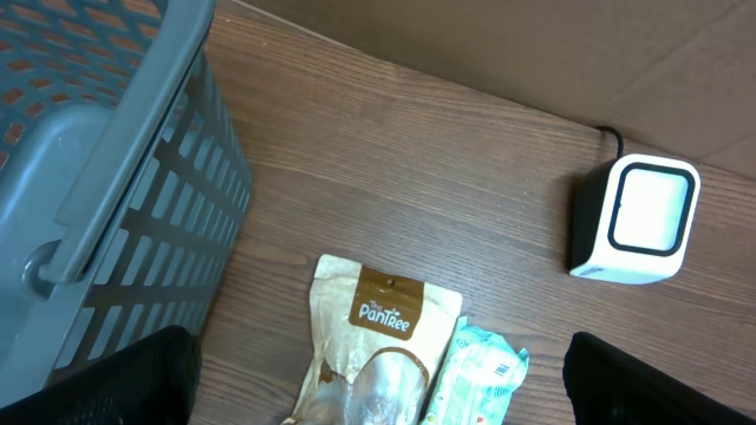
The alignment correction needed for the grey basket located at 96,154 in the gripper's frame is 0.110 m left and 0.028 m up.
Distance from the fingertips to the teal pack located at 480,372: 0.318 m.
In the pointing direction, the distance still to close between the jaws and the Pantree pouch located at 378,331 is 0.206 m.
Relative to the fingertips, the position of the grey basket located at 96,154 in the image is higher.
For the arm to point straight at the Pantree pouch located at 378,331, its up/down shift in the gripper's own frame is 0.187 m down.
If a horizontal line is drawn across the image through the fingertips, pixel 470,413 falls below it.
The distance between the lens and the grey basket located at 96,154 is 0.149 m.
